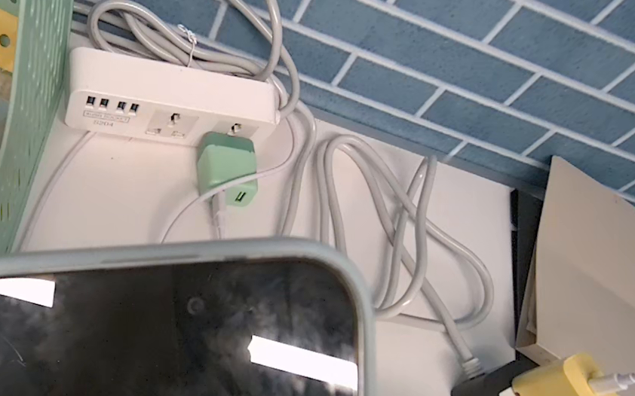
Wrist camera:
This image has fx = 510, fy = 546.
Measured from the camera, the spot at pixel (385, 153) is 20.9 inches away.
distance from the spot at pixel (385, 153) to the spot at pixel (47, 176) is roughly 12.5 inches
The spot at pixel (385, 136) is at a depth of 22.3 inches.
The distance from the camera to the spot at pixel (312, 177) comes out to 18.3 inches.
